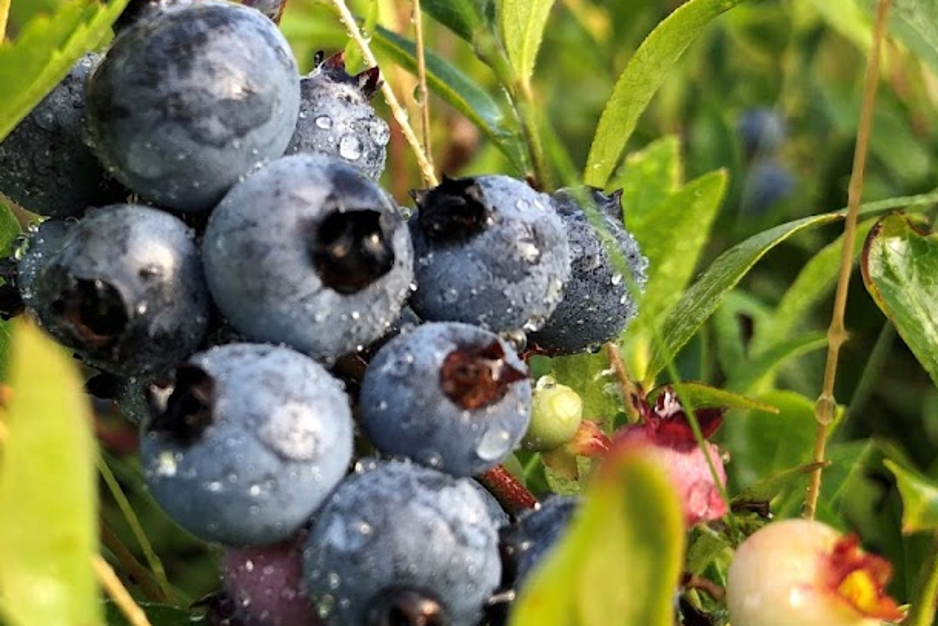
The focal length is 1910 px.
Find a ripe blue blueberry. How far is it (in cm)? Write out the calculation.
Location: (193, 100)
Endpoints: (113, 175), (276, 23)
Apparent size = sqrt((276 - 113)^2 + (175 - 23)^2) = 223 px
Physical size ≈ 1.0 cm
Distance = focal length * physical size / apparent size = 1910 * 1.0 / 223 = 8.6 cm
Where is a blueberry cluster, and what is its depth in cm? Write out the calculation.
Location: (302, 319)
Endpoints: (108, 50), (505, 594)
Apparent size = sqrt((505 - 108)^2 + (594 - 50)^2) = 673 px
Physical size ≈ 3.1 cm
Distance = focal length * physical size / apparent size = 1910 * 3.1 / 673 = 8.8 cm
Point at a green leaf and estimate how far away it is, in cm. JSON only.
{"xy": [53, 538], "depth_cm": 6.9}
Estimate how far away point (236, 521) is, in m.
0.085
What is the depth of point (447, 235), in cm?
9.4
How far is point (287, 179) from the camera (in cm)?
8.8
